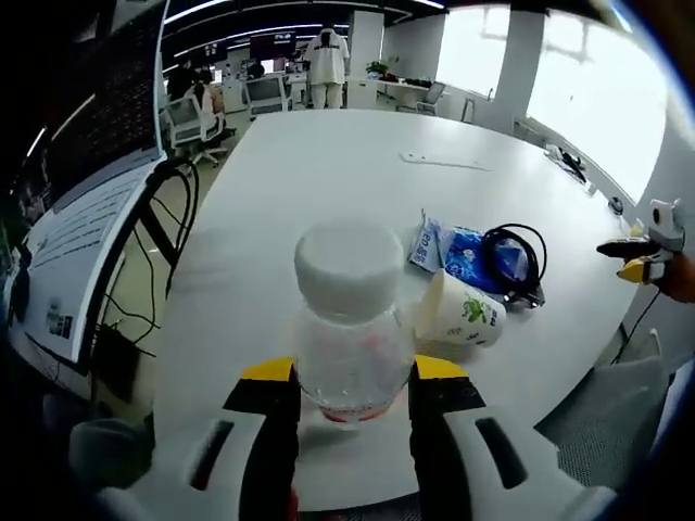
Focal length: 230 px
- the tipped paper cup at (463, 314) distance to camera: 186 millimeters.
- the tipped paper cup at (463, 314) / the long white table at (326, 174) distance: 373 millimeters.
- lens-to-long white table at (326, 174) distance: 443 millimeters.
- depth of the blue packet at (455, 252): 286 millimeters.
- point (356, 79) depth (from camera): 2397 millimeters.
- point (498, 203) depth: 435 millimeters.
